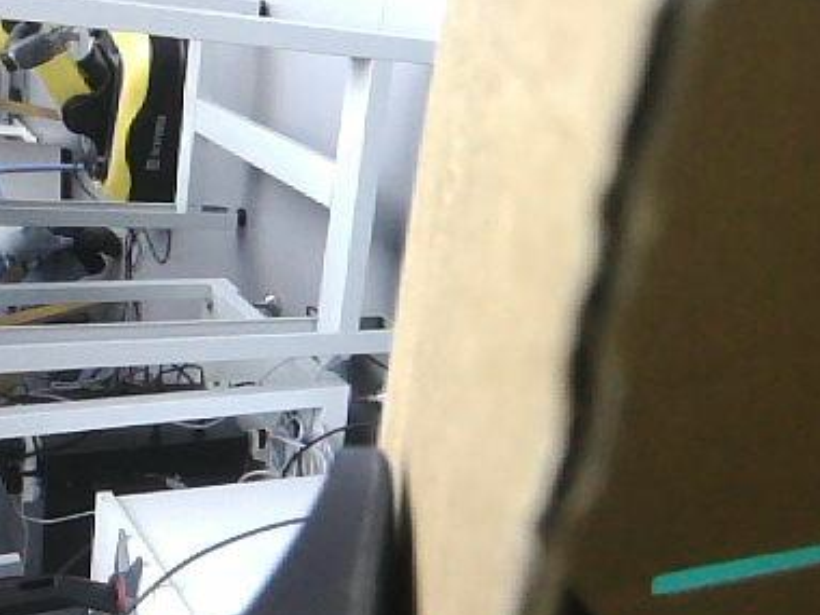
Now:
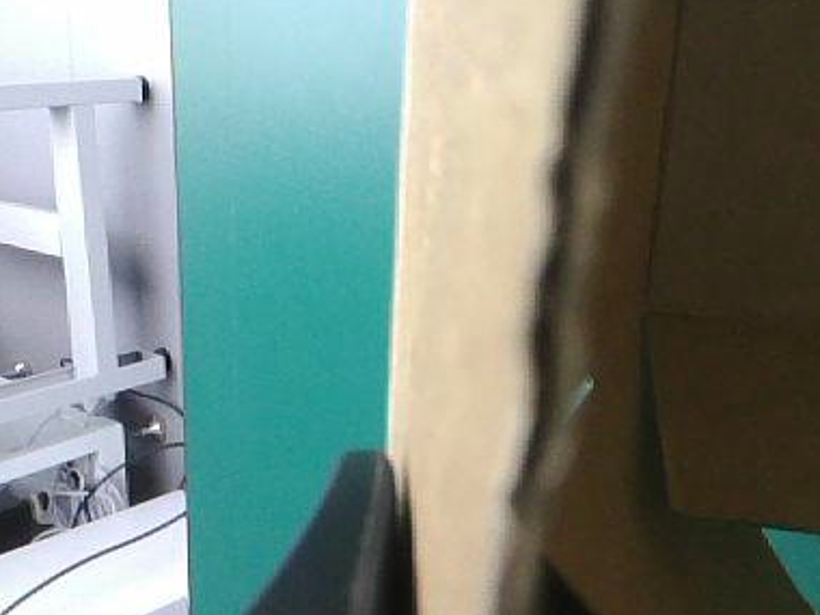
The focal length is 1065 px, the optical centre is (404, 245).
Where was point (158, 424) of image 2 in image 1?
[385, 394]
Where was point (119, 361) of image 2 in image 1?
[361, 324]
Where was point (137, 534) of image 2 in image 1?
hidden
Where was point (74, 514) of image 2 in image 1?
[287, 462]
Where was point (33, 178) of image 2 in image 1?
[321, 122]
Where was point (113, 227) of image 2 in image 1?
[384, 188]
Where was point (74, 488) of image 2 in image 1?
[292, 436]
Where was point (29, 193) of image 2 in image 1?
[314, 136]
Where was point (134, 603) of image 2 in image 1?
hidden
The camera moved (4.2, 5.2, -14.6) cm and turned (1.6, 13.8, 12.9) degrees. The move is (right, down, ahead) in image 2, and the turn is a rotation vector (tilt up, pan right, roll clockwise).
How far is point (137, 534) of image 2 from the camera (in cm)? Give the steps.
Same point in image 1: hidden, so can't triangulate
Depth ≈ 195.6 cm
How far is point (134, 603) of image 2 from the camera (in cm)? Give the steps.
Same point in image 1: hidden, so can't triangulate
Depth ≈ 167.6 cm
